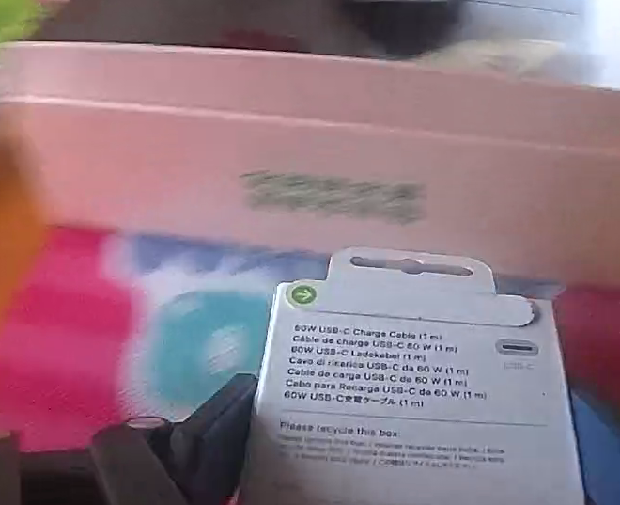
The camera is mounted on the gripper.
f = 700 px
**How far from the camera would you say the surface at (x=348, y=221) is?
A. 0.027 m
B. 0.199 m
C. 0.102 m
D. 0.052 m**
B.

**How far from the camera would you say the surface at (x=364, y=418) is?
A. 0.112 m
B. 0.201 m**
A.

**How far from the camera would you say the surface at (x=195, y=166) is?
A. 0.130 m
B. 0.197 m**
B.

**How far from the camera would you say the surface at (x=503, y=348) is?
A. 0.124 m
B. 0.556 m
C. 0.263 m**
A.

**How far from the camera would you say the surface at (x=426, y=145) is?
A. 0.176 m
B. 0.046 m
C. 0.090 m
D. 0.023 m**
A.

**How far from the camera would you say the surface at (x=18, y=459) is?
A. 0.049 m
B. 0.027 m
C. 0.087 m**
C.

